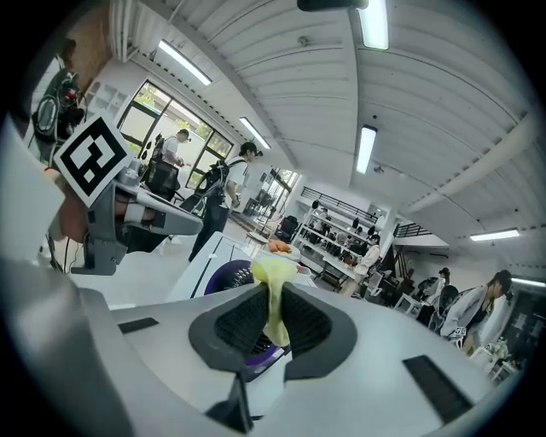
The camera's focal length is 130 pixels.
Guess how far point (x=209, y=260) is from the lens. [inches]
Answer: 16.8
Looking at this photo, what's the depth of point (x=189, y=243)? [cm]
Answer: 198.5
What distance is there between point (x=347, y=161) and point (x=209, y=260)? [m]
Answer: 3.184
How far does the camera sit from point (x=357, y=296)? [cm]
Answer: 251.3
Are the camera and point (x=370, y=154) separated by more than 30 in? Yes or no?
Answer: yes
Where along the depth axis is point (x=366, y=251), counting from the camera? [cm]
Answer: 256.9
